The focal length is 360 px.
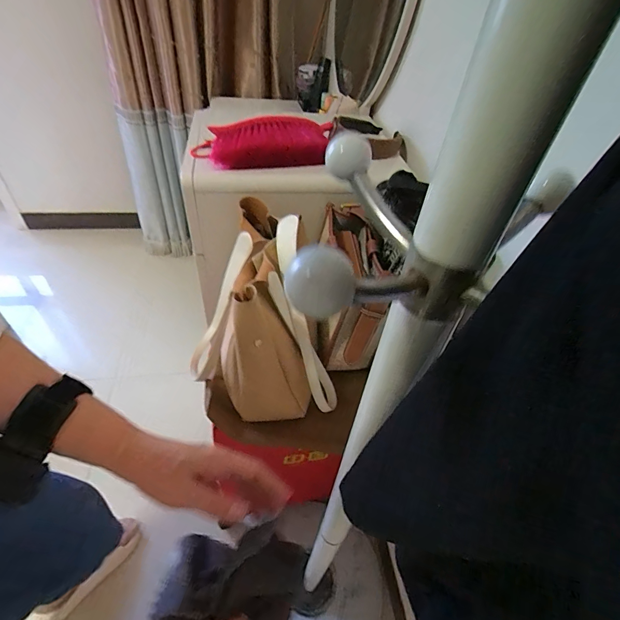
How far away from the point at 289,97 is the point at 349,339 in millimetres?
1028

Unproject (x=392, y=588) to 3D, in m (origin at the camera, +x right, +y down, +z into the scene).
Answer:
(0.184, 0.623, 0.806)

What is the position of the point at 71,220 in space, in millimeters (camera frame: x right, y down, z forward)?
(-1089, -411, 1643)

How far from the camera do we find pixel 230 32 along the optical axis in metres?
1.148

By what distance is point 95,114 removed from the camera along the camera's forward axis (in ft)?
4.598

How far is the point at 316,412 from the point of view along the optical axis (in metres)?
0.579

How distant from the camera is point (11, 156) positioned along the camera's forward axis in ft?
4.857

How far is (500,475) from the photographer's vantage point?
23.0 centimetres

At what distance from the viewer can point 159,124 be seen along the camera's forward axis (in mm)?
1266

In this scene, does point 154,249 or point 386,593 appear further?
point 154,249

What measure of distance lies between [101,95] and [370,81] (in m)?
1.047

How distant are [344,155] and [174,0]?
4.029 ft

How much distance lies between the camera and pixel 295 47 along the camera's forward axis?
4.224ft

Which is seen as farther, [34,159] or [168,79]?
[34,159]

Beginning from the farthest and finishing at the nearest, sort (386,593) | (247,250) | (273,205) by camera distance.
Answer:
(386,593), (273,205), (247,250)

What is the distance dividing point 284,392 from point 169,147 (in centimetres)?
116.0

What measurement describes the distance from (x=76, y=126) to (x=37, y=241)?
0.717 meters

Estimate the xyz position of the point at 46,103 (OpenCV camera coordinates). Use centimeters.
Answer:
(-101.4, -79.7, 138.6)

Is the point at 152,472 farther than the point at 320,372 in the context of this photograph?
No

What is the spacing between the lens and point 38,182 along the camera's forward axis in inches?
60.93

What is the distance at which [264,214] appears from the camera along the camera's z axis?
0.563m

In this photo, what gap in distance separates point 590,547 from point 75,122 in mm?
1847

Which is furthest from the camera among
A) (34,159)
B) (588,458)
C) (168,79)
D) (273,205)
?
(34,159)
